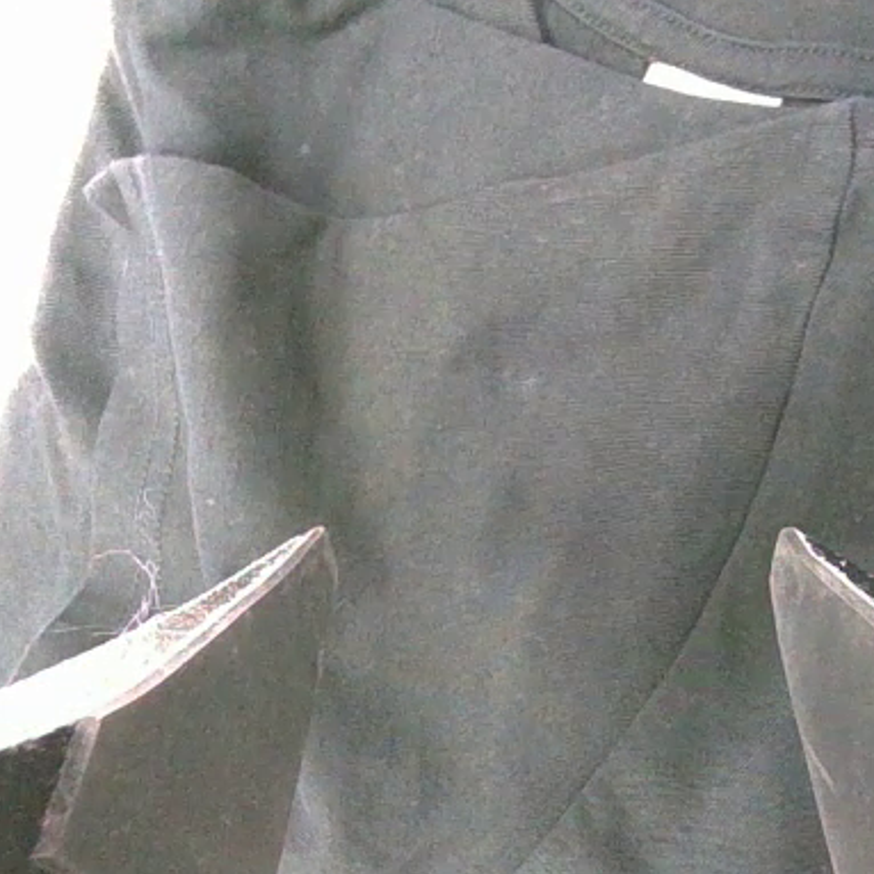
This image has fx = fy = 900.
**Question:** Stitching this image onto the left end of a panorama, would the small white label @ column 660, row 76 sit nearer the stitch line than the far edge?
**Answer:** yes

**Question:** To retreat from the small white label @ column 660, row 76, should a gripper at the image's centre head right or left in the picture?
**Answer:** left

